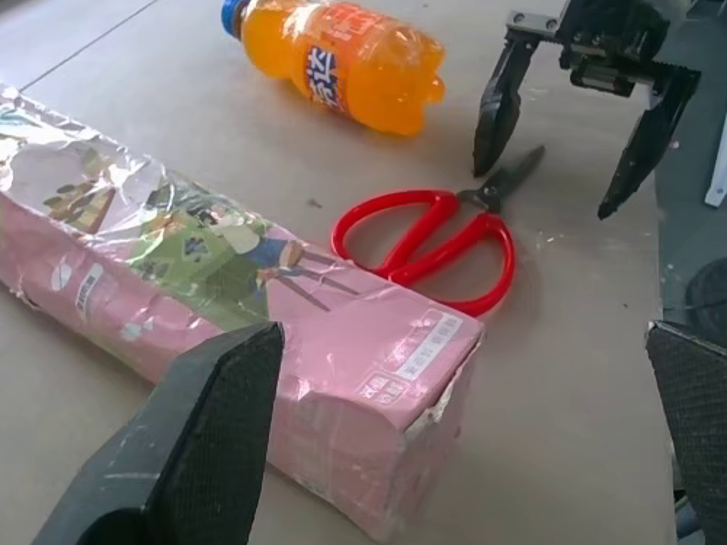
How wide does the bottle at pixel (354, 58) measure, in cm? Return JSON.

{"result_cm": 5.7}

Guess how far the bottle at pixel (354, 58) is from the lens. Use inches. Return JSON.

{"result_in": 12.2}

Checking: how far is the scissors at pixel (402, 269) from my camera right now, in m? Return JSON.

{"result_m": 0.263}

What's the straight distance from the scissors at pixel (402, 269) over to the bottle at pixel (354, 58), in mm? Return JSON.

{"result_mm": 130}

